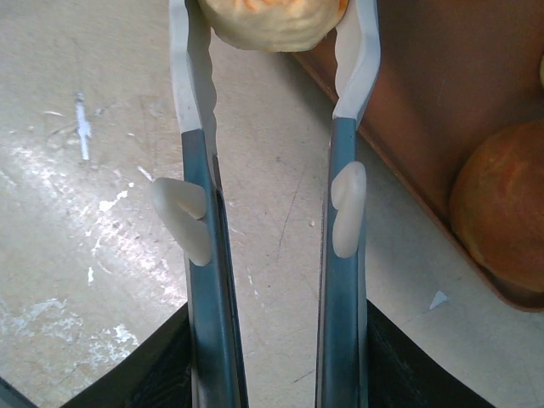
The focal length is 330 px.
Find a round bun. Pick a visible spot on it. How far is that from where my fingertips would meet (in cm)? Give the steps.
Where the fingertips would meet: pixel (277, 315), depth ~ 9.6 cm
Round bun: pixel (274, 25), depth ~ 11.2 cm
Ahead = object depth - fingertip depth = 11.2 - 9.6 = 1.6 cm
Right of the fingertips ~ -0.1 cm
Down from the fingertips ~ -9.2 cm
Straight-line distance = sqrt(ahead**2 + right**2 + down**2) = sqrt(1.6**2 + (-0.1)**2 + (-9.2)**2) = 9.3 cm
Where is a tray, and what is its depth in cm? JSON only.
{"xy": [457, 80], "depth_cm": 19.2}
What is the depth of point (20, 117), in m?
0.187
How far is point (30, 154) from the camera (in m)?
0.189
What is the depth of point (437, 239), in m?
0.208
